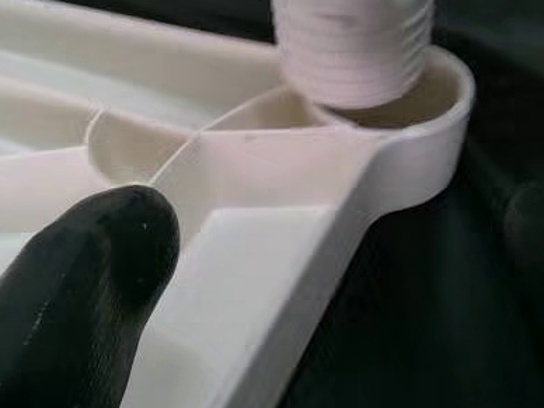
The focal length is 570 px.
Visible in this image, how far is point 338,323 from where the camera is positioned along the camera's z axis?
16.3 centimetres

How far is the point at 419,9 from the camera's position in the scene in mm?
160

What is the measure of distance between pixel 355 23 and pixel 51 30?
0.171 m

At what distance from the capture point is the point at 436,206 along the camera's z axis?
190 mm

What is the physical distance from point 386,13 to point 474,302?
86 mm

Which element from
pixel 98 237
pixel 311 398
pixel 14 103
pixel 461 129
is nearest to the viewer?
pixel 98 237

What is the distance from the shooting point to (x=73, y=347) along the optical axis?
2.60 inches

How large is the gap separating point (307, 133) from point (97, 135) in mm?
68

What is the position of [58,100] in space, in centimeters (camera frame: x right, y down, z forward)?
(-8.8, -4.3, 23.4)

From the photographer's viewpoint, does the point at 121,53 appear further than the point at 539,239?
Yes

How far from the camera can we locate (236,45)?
0.748 feet

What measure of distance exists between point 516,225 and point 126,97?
0.647 feet

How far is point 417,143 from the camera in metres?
0.175

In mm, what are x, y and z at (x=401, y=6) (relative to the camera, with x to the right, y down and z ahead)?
(36, -55, 155)

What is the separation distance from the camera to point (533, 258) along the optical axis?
89 millimetres

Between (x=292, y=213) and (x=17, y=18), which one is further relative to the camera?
(x=17, y=18)

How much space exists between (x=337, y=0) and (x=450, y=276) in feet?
0.286

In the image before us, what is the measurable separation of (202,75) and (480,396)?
16.2cm

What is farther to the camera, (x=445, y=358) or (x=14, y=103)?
(x=14, y=103)

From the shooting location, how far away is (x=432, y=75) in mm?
199

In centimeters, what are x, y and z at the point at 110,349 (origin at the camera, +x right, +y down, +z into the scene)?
(-2.1, 1.8, 7.5)

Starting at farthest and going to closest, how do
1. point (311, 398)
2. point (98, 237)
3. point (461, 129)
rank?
1. point (461, 129)
2. point (311, 398)
3. point (98, 237)

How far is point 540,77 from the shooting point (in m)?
0.239
